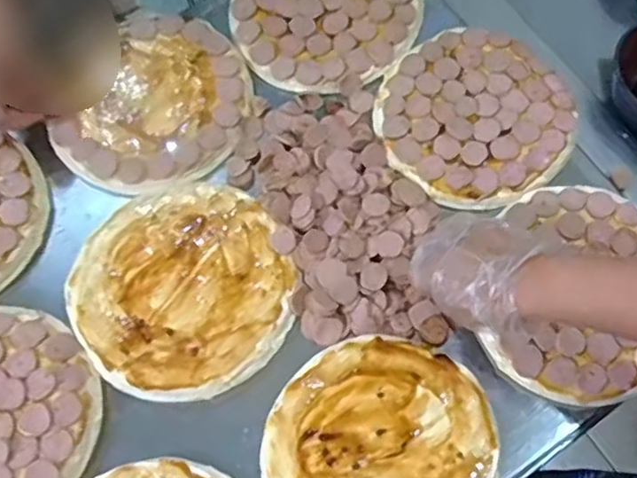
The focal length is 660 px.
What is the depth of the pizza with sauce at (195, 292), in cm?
61.2
